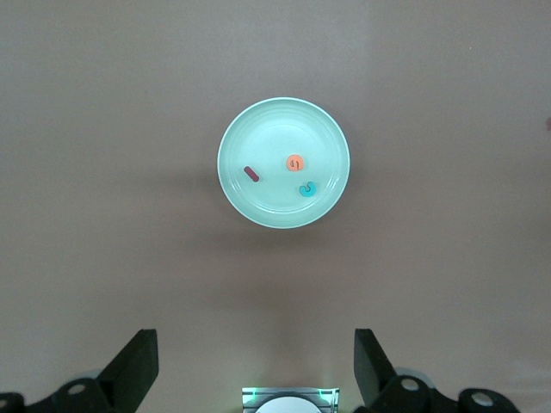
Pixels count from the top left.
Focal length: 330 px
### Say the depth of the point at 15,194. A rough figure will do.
53 cm

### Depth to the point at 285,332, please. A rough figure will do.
62 cm

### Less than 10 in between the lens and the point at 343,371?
No

